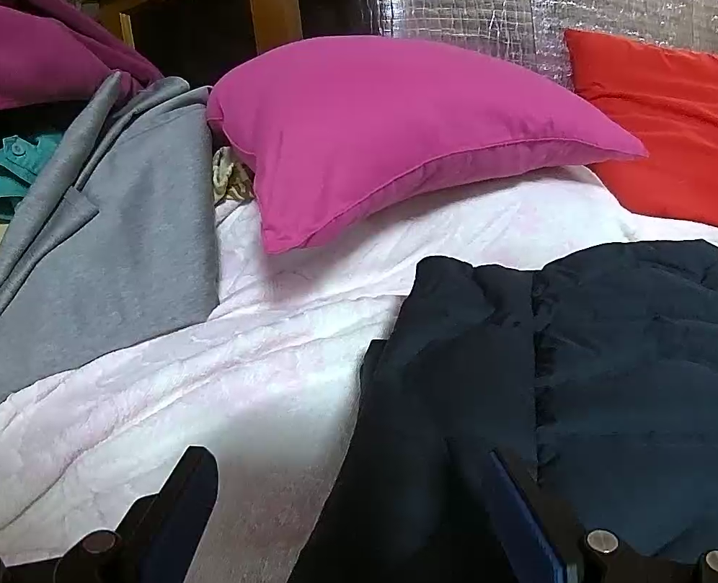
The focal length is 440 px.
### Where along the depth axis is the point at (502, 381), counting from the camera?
17.8 centimetres

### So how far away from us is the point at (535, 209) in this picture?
40.4 centimetres

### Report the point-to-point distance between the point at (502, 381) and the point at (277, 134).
24.0 centimetres

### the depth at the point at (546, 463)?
14.3 centimetres

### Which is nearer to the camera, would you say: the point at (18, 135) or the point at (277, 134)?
The point at (277, 134)

